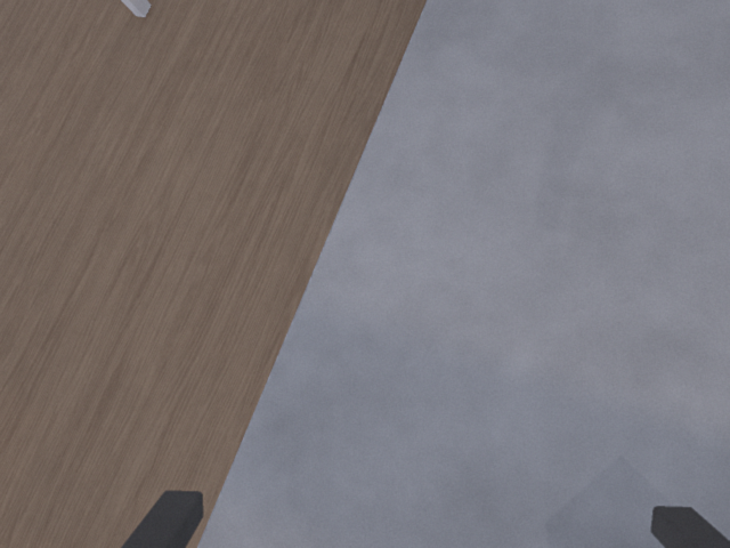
Let me know the depth of the surface at (536, 262). Report lengths in mm. A rough figure will do. Return JSON.
Answer:
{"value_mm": 209}
In terms of distance from the camera, by what margin does the surface at (40, 542) exceed the surface at (510, 226), in mm? A rough figure will do. Return JSON.
Answer:
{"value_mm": 807}
Which sits in front relative to the camera, the surface at (291, 39) or the surface at (540, 247)? Return JSON.
Answer:
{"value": "surface at (540, 247)"}
At what distance from the camera does the surface at (30, 72) appear, in mm? A rough figure will do. Return JSON.
Answer:
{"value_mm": 1547}
